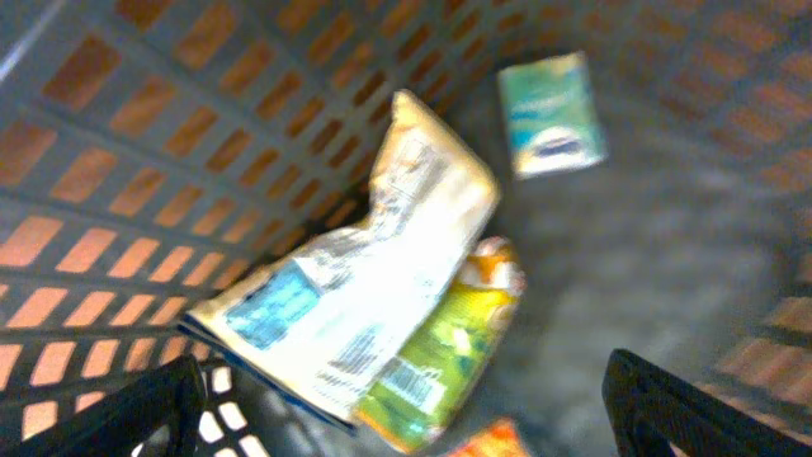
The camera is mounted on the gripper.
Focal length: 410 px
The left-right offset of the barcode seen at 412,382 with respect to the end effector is 0.4 cm to the right.
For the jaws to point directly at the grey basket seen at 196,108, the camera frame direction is up.
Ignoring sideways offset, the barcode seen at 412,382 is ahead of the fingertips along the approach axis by 10.3 cm.
